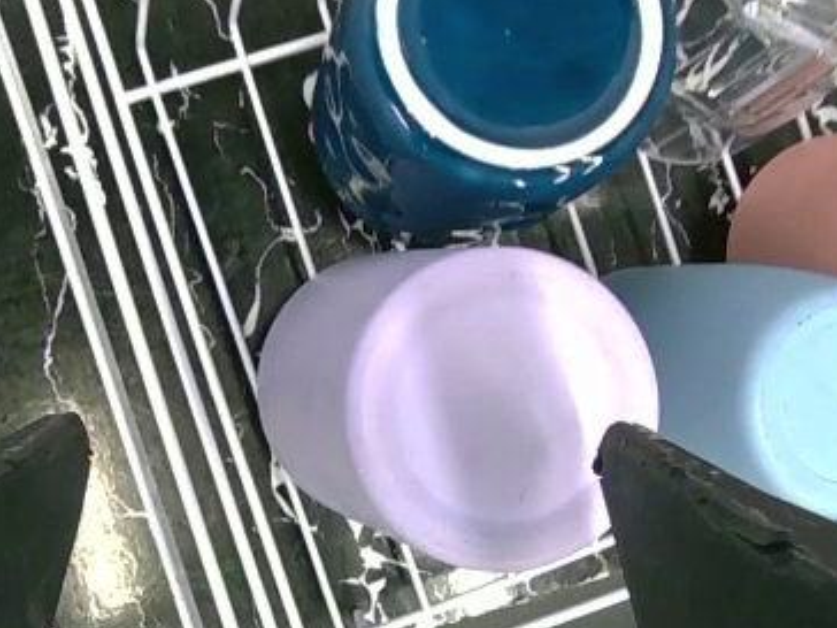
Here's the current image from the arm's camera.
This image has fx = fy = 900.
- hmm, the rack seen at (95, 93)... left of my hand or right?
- left
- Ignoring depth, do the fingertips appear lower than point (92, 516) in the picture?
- no
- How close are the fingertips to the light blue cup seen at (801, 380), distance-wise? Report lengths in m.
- approx. 0.112 meters
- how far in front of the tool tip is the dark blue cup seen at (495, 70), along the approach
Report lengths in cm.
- approx. 10.4 centimeters
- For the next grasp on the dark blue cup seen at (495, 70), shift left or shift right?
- right
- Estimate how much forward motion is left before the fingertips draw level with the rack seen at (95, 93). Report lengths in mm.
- approx. 149 millimeters
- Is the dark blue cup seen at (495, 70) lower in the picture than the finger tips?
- no
